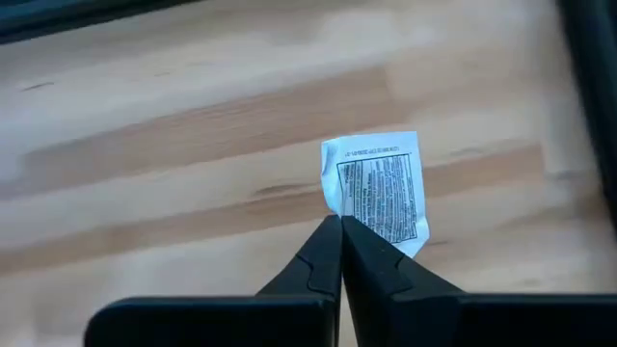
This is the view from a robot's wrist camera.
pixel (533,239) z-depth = 17.2 cm
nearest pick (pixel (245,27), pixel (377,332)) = pixel (377,332)
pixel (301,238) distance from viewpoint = 17.8 cm
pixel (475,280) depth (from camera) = 17.2 cm
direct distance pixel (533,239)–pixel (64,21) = 30.1 cm
